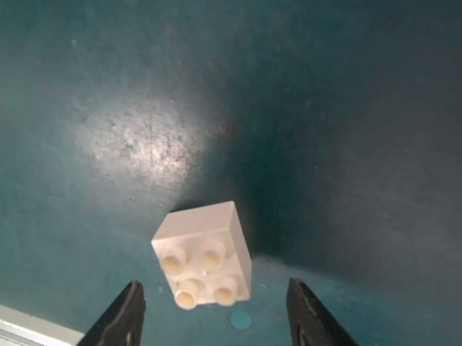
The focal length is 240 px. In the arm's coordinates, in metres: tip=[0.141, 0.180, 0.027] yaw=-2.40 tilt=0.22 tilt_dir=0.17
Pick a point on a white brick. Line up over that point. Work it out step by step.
White brick: pixel (204, 253)
Where the gripper would land: (207, 297)
Offset right in the picture ~ -0.002 m
Offset up in the picture ~ 0.020 m
Picture right, in the arm's axes = (cos(yaw), sin(yaw)) = (cos(-2.40), sin(-2.40)) = (-0.737, -0.675)
Picture up, in the arm's axes = (-sin(yaw), cos(yaw)) = (0.675, -0.737)
Move = offset right * picture right + offset up * picture up = -0.002 * (-0.737, -0.675) + 0.020 * (0.675, -0.737) = (0.015, -0.013) m
Goal = tip + move = (0.141, 0.180) + (0.015, -0.013) = (0.156, 0.167) m
Length of the move = sqrt(0.015**2 + (-0.013)**2) = 0.01985 m
Lined up before moving (within 0.02 m)? 0.01985 < 0.02, so yes
